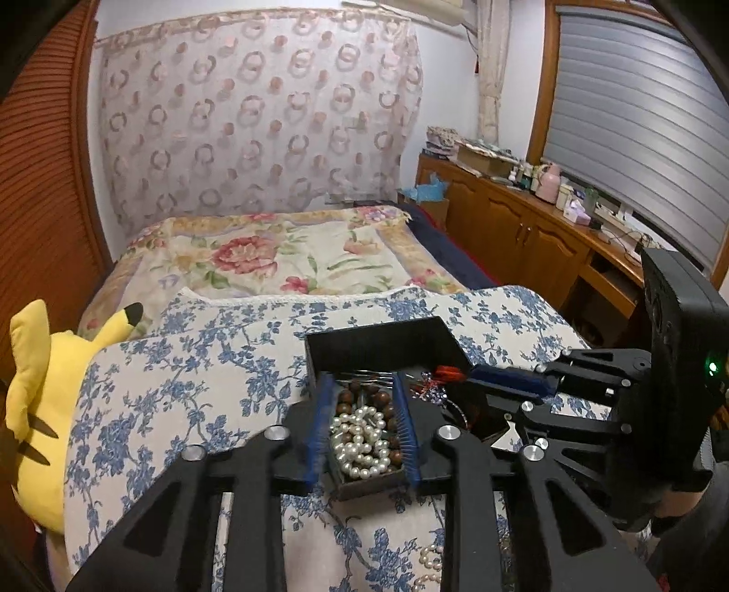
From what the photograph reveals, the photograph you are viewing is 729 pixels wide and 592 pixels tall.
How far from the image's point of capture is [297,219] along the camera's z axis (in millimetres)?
1217

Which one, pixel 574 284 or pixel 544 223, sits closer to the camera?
pixel 574 284

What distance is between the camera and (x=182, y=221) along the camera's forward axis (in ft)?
3.411

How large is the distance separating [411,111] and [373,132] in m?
0.356

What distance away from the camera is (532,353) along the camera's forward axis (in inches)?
12.41

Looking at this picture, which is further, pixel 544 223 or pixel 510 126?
pixel 510 126

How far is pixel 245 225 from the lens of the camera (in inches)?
44.70

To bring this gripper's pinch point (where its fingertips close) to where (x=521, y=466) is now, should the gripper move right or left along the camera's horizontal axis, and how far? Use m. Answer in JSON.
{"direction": "right", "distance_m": 0.045}

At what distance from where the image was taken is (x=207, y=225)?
1083 millimetres

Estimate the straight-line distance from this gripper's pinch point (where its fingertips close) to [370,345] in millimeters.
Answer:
120

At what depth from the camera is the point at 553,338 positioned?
0.341m

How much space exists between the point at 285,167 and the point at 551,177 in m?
1.707

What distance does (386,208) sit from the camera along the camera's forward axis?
54.55 inches

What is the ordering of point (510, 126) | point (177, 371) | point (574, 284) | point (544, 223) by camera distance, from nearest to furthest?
point (177, 371) < point (574, 284) < point (544, 223) < point (510, 126)

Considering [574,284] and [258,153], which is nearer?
[574,284]

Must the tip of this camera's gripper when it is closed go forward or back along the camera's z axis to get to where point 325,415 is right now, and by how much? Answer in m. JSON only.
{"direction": "back", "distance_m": 0.039}

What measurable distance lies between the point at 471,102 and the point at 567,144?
0.886 m

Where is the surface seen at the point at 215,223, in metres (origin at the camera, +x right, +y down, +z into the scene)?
(-0.677, -0.394, 1.104)

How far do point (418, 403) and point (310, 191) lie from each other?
2053 millimetres

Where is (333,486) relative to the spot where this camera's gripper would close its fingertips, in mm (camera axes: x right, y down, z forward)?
(-23, 100, 52)

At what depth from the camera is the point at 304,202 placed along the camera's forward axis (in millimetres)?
1930

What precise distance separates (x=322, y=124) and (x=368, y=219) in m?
0.954

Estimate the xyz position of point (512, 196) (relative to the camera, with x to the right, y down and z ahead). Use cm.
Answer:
(82.4, -63.3, 130.7)

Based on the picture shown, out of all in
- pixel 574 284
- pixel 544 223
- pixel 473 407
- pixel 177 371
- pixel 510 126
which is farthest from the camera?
pixel 510 126

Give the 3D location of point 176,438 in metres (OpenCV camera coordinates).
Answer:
(-0.164, 0.113, 0.186)

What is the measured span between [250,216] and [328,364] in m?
1.184

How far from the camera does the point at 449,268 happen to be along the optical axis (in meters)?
1.011
